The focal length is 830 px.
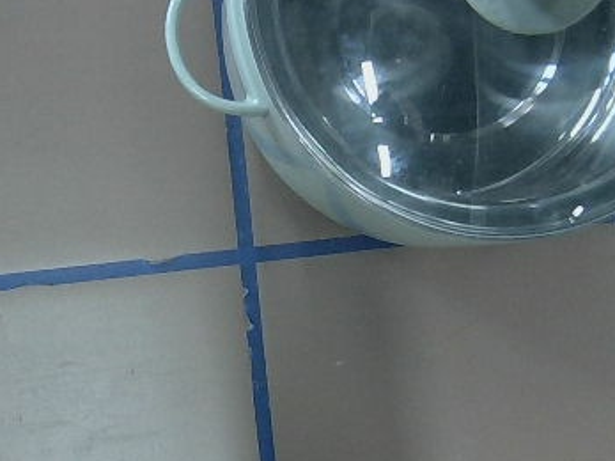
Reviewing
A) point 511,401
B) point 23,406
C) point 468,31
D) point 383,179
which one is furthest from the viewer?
point 511,401

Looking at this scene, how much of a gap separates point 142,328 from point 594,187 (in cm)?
26.7

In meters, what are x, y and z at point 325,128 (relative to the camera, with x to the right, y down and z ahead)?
(0.008, -0.048, 0.398)

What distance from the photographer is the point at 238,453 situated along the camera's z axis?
51.0cm

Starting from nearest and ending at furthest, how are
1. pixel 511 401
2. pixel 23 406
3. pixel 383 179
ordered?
pixel 383 179, pixel 23 406, pixel 511 401

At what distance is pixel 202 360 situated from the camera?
507 millimetres

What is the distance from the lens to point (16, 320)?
0.493 meters

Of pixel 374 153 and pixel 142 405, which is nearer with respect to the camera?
pixel 374 153

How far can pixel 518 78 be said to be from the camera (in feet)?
1.451

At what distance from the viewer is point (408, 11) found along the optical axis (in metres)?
0.435

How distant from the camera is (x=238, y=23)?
15.46 inches

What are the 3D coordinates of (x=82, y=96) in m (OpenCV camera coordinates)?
(-0.135, -0.081, 0.497)

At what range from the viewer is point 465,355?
0.526 metres

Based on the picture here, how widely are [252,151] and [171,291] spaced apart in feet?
0.325

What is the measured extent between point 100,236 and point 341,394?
17.9cm

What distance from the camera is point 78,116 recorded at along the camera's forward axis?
0.497 meters

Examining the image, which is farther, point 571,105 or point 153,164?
point 153,164

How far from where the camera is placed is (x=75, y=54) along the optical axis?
49.6cm

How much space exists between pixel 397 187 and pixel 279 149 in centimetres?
6.4

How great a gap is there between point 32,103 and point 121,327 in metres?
0.145

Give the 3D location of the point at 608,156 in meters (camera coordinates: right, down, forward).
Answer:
(0.146, -0.035, 0.421)

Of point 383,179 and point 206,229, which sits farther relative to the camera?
point 206,229

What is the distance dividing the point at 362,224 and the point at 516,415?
6.98 inches
